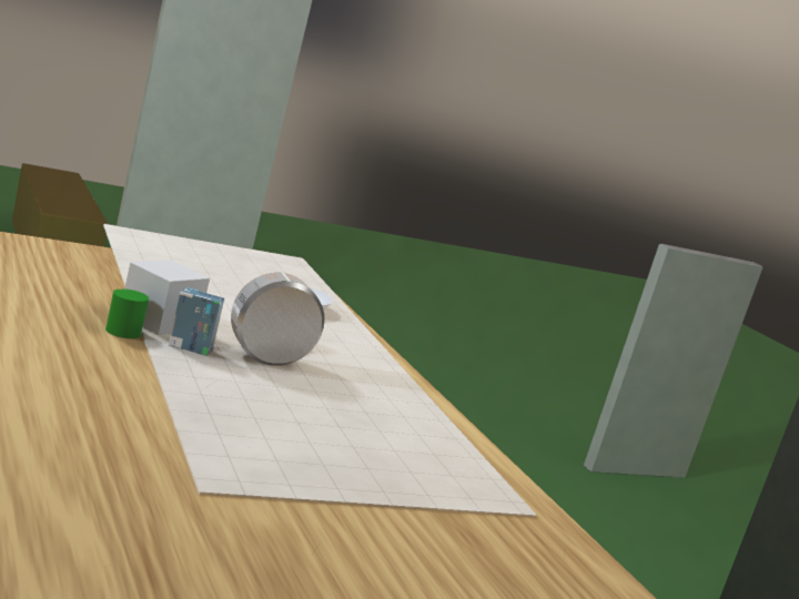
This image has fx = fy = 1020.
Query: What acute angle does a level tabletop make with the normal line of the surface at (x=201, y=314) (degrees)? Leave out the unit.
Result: 0
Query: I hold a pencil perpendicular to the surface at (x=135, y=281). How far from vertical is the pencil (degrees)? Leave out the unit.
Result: 90
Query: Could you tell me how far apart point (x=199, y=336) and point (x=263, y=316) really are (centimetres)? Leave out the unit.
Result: 6.2
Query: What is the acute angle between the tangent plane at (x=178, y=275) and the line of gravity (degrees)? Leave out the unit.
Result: 88
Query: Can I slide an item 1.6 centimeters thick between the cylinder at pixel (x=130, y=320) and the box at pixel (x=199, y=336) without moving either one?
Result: Yes.
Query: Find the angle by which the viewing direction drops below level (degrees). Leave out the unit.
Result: 14
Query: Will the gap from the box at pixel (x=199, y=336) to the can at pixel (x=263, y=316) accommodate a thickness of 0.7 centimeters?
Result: Yes.
